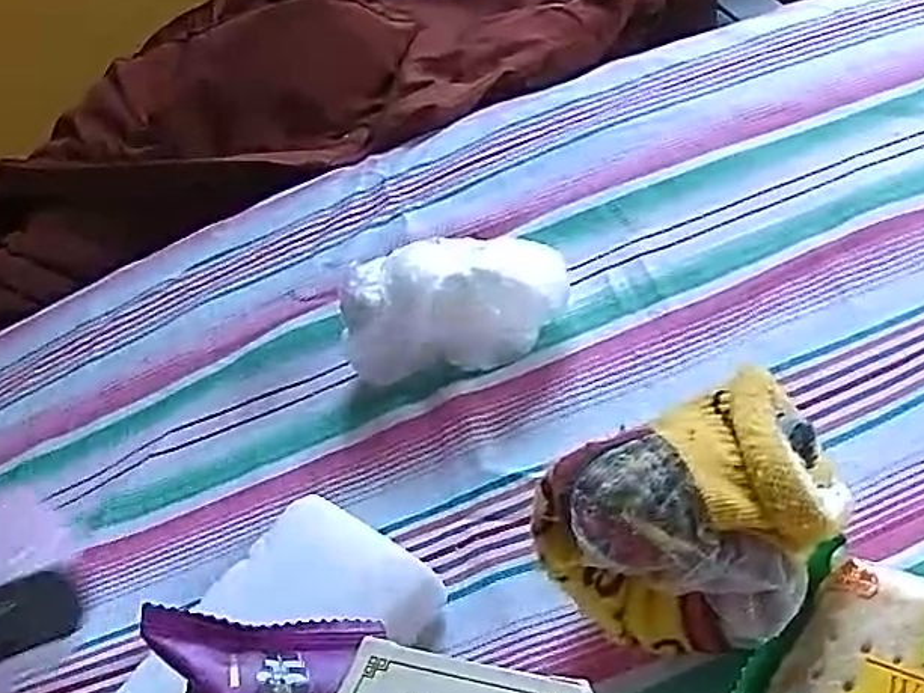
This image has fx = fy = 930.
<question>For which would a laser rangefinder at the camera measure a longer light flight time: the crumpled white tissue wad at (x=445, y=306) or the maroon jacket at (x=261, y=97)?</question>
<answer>The maroon jacket.</answer>
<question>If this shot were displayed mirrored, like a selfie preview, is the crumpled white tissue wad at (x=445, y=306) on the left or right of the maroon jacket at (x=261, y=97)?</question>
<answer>Left.</answer>
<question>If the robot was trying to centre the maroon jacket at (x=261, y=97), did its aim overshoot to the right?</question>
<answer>Yes.</answer>
